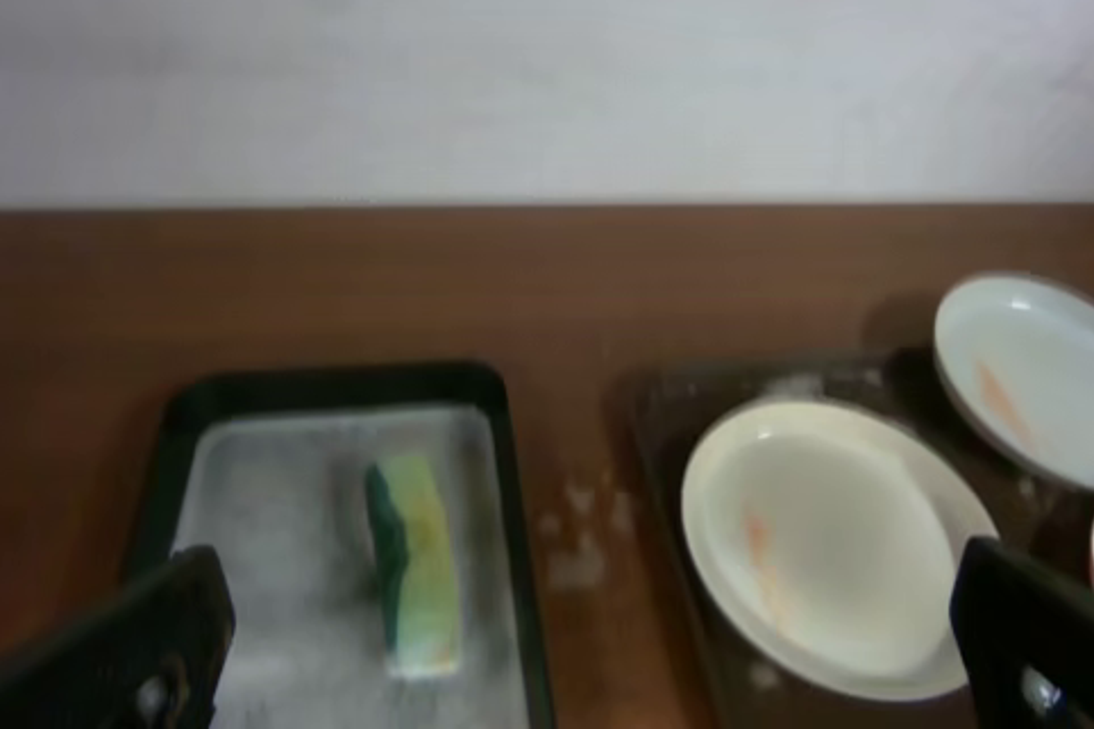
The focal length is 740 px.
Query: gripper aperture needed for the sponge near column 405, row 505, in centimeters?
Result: 3.6 centimeters.
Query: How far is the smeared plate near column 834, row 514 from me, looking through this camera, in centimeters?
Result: 44.4 centimeters.
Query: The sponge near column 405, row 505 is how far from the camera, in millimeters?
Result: 359 millimeters.
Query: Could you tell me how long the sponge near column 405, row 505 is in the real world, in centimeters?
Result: 10.6 centimeters.
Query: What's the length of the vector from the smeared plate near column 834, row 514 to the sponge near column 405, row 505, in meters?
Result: 0.253 meters.
